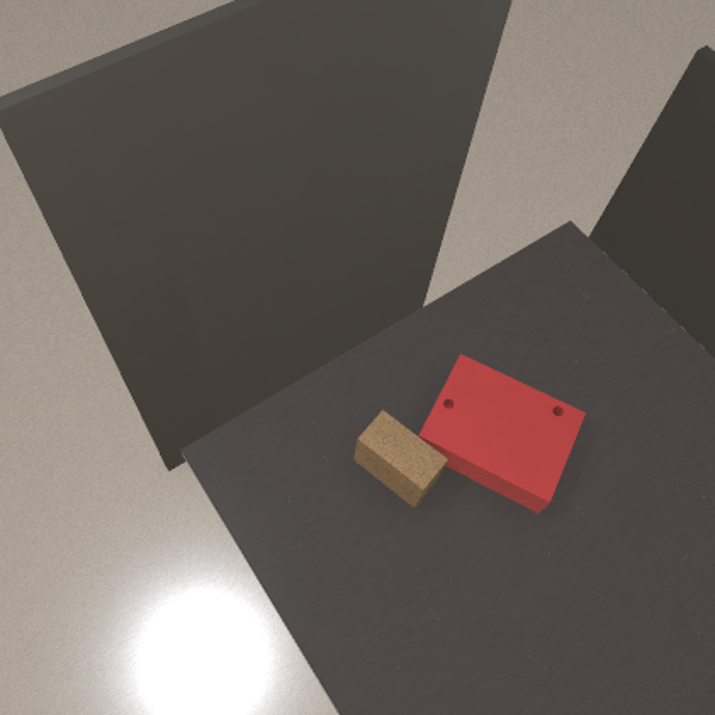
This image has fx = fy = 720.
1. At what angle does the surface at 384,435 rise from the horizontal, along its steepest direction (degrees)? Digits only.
0
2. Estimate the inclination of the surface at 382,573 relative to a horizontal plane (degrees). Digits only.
0
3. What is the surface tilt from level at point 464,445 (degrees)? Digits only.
1
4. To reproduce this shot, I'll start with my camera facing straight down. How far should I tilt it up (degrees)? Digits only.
28
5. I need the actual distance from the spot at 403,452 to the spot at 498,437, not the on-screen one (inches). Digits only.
6
